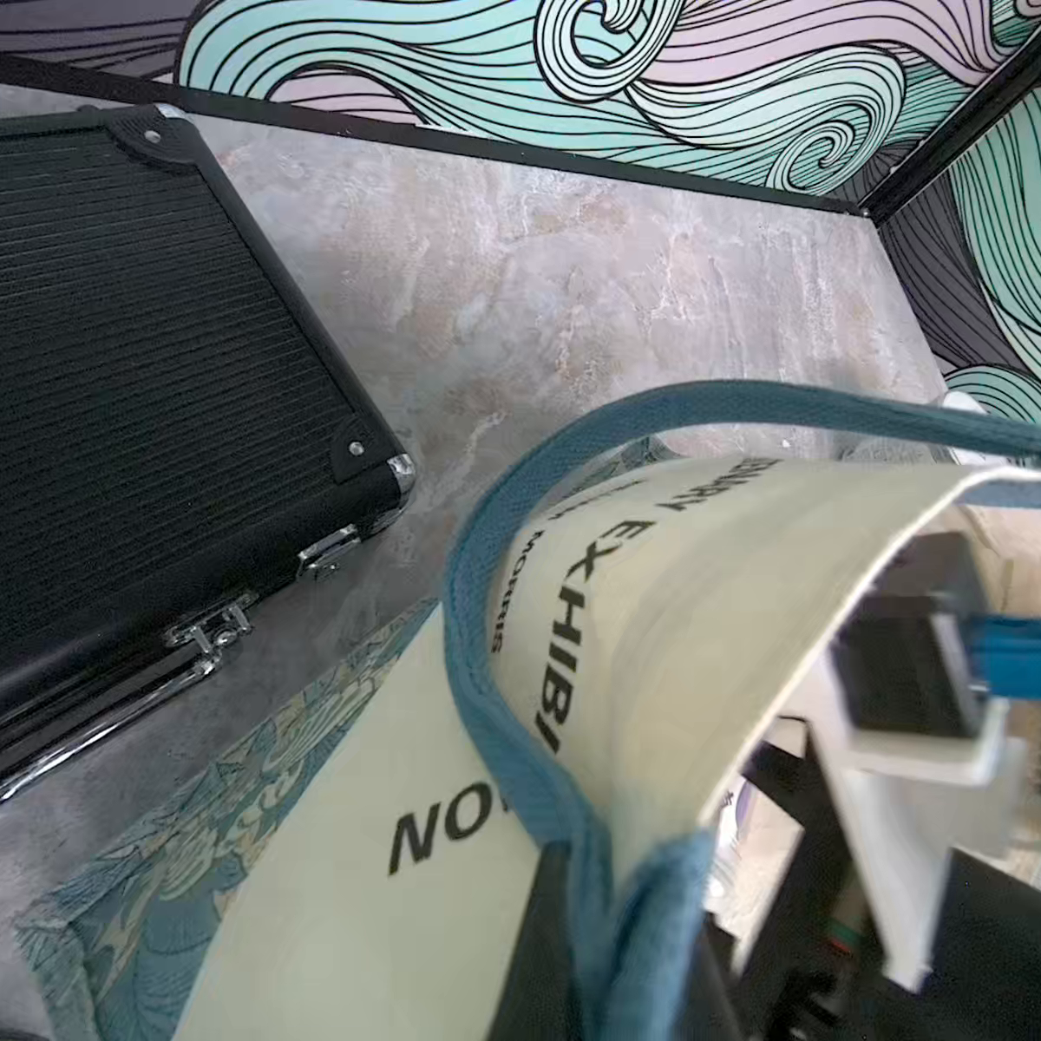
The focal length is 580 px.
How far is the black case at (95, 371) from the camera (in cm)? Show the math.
Physical span ≈ 25.1 cm
Edges: (95, 110), (95, 740)
Span in the image = 740 − 110 = 630 px
Depth = focal length × physical span ÷ span in the image = 580 × 25.1 ÷ 630 = 23.1 cm
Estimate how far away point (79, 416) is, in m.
0.220
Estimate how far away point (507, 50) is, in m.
0.427
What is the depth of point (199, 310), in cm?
25.2
